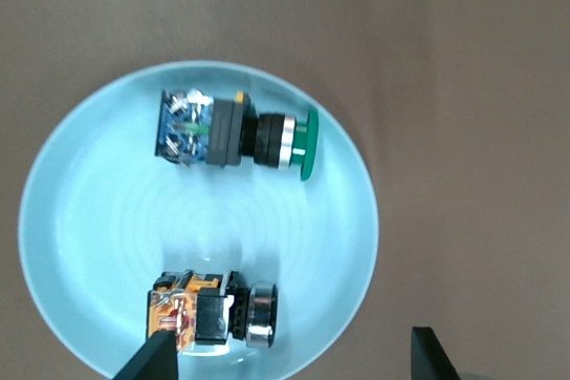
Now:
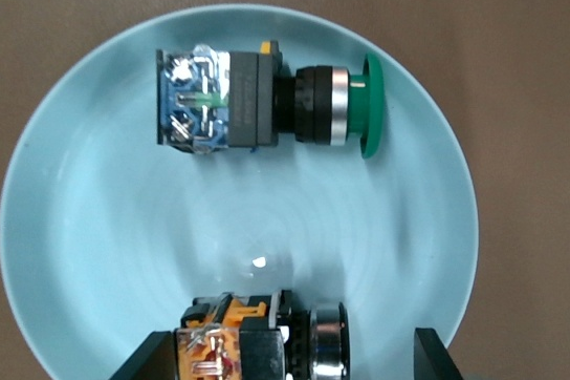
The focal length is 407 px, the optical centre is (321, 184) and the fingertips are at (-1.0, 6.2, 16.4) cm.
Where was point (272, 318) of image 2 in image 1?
[222, 289]
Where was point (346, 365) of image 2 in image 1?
[272, 327]
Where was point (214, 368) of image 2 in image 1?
[175, 322]
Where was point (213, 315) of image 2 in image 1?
[177, 284]
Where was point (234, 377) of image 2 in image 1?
[189, 330]
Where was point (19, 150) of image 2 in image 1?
[47, 147]
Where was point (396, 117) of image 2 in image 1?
[329, 154]
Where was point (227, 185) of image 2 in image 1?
[199, 189]
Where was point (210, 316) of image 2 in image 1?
[175, 285]
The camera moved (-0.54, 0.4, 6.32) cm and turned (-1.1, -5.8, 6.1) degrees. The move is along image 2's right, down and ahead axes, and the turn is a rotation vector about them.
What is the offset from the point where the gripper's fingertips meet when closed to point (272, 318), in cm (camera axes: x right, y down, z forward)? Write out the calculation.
Same point in image 1: (222, 289)
Lens distortion: small
With the camera's turn undone = (222, 289) rotated by (1.1, 5.8, -6.1) degrees = (276, 286)
Shift in y = 286 − 318 = -32 px
Pixels from centre = 286 − 184 = 102 px
Depth = (focal length × move down − pixels from centre × move ahead) ÷ shift = (407 × 0.4 − 102 × 6.32) ÷ (-32) = (162.8 − 644.64) ÷ (-32) = -481.84 ÷ (-32) = 15.1 cm
Right of the camera = (x − centre x) × depth ÷ focal length = (272 − 321) × 15.1 ÷ 407 = -1.8 cm
Down from the camera = (y − centre y) × depth ÷ focal length = (318 − 184) × 15.1 ÷ 407 = 5.0 cm
Offset = (right, down, depth) − fingertips = (-1.8, 5.0, 15.1) − (-1.0, 6.2, 16.4) = (-0.8, -1.2, -1.3) cm
If I closed now, would that point be between the fingertips? maybe
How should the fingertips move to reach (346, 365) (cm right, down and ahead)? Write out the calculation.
Same point in image 1: (272, 327)
Lens distortion: small
With the camera's turn undone = (272, 327) rotated by (1.1, 5.8, -6.1) degrees = (328, 320)
Shift in y = 320 − 365 = -45 px
Pixels from centre = 320 − 184 = 136 px
Depth = (focal length × move down − pixels from centre × move ahead) ÷ shift = (407 × 0.4 − 136 × 6.32) ÷ (-45) = (162.8 − 859.52) ÷ (-45) = -696.72 ÷ (-45) = 15.5 cm
Right of the camera = (x − centre x) × depth ÷ focal length = (346 − 321) × 15.5 ÷ 407 = 1.0 cm
Down from the camera = (y − centre y) × depth ÷ focal length = (365 − 184) × 15.5 ÷ 407 = 6.9 cm
Offset = (right, down, depth) − fingertips = (1.0, 6.9, 15.5) − (-1.0, 6.2, 16.4) = (2.0, 0.7, -0.9) cm
If I closed now, would that point be between the fingertips? yes
